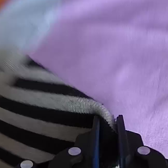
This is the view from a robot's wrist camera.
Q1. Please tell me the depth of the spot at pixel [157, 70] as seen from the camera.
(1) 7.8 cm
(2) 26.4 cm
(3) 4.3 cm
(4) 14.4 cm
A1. 4

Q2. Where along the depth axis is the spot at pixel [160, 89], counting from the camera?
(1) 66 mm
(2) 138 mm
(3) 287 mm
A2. 2

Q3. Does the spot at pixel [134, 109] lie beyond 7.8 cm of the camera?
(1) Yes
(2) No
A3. 1

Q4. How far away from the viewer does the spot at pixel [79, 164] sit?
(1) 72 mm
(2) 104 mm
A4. 1

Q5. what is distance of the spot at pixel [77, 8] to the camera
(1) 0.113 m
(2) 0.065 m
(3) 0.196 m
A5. 3

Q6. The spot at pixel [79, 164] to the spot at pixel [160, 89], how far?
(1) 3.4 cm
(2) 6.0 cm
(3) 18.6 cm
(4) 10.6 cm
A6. 4

